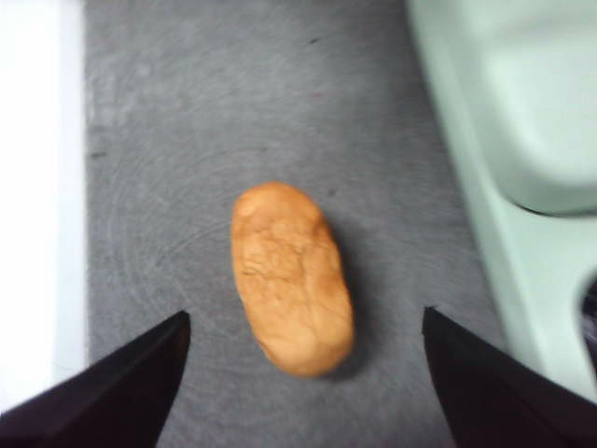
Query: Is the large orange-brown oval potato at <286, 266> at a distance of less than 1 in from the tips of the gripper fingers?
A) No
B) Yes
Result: A
